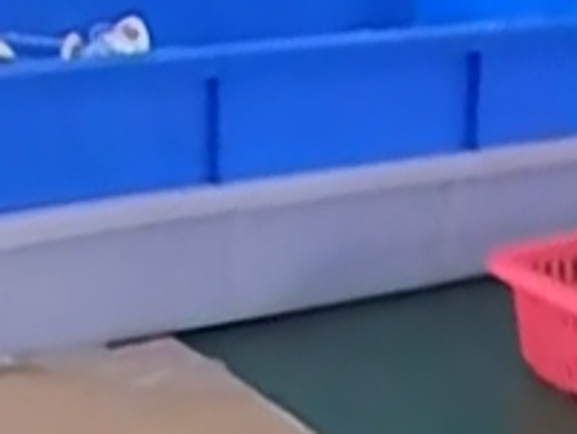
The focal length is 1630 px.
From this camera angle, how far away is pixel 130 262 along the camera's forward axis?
78.6 cm

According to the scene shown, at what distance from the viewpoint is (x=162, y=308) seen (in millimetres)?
819

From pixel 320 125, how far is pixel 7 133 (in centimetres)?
17.6

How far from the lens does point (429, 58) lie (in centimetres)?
85.0

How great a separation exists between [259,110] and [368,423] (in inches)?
7.79

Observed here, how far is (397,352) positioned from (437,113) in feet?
0.434

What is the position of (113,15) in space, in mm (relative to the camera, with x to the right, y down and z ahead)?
(-109, -125, 1052)

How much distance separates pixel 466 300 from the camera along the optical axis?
0.903 m

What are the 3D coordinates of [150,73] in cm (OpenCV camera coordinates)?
(-6.1, -6.4, 75.3)

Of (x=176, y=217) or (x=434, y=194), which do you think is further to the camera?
(x=434, y=194)

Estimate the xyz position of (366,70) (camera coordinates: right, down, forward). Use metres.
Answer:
(0.039, -0.074, 0.835)

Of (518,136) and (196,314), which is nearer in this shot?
(196,314)

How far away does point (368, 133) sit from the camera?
0.874 metres

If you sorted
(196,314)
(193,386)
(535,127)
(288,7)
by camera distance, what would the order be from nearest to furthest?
(193,386), (196,314), (535,127), (288,7)

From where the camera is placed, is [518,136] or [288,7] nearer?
[518,136]

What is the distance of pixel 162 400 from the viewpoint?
75.1cm

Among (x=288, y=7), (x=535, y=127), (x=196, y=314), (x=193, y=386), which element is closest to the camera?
(x=193, y=386)

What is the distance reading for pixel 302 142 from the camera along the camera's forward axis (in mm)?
861

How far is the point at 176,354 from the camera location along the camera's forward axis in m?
0.778

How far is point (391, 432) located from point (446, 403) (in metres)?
0.035

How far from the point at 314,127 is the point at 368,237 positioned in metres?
0.064

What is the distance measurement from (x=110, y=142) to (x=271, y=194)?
3.25 inches

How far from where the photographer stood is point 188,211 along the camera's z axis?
2.591 feet
